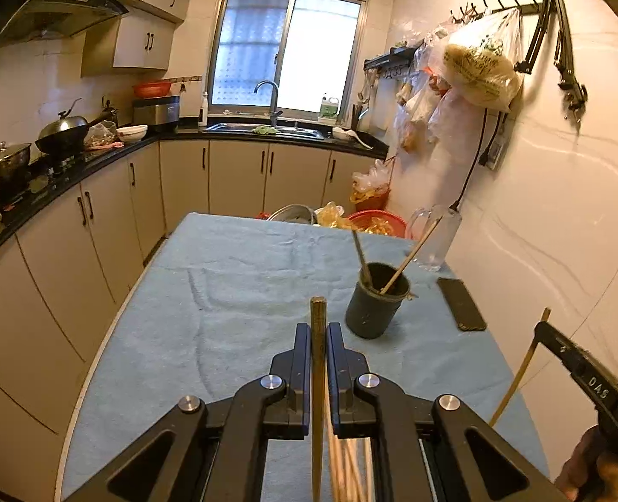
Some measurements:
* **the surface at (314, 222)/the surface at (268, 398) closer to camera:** surface at (268, 398)
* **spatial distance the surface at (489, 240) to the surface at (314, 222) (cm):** 60.2
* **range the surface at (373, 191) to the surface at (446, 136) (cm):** 68.2
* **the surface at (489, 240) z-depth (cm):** 61.7
